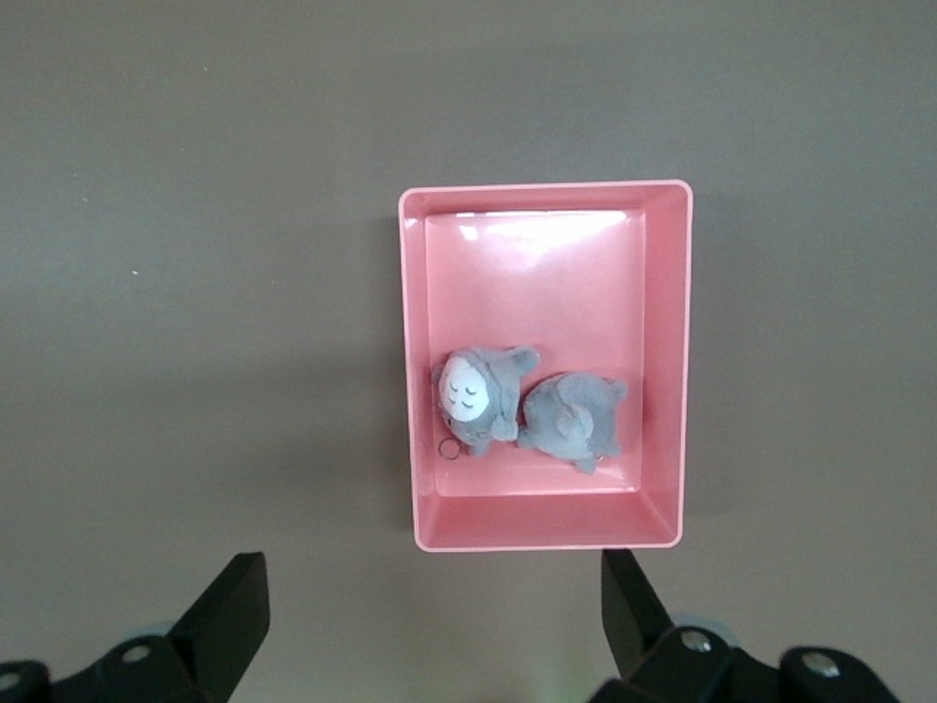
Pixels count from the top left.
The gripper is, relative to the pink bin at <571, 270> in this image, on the left.
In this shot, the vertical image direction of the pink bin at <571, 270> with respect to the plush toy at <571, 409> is up.
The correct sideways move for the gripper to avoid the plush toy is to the left.
